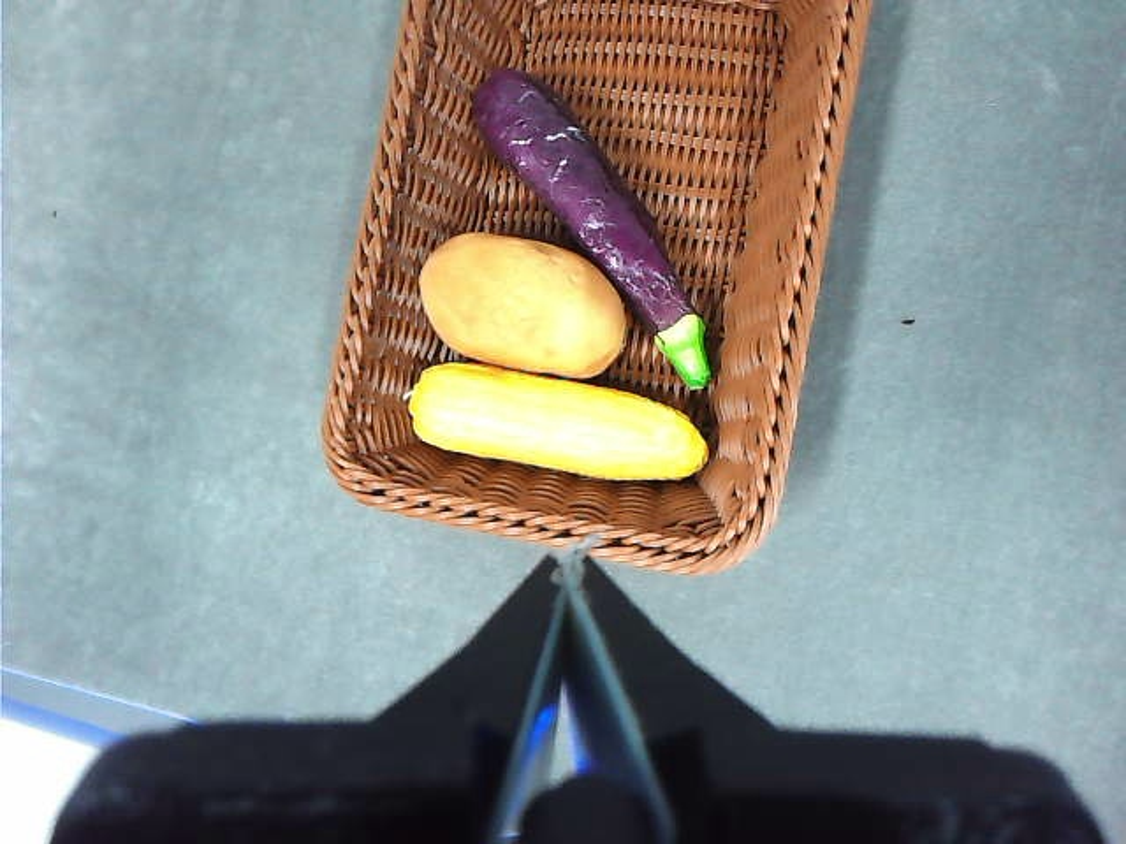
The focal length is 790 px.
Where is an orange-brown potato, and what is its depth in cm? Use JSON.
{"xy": [514, 303], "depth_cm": 31.9}
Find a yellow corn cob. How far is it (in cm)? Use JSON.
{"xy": [470, 408], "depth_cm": 33.8}
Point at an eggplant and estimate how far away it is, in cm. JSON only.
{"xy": [533, 132], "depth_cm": 34.2}
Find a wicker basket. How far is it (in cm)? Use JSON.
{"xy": [716, 104], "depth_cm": 37.7}
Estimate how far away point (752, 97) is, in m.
0.377
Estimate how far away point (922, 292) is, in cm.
35.8
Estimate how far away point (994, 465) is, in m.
0.347
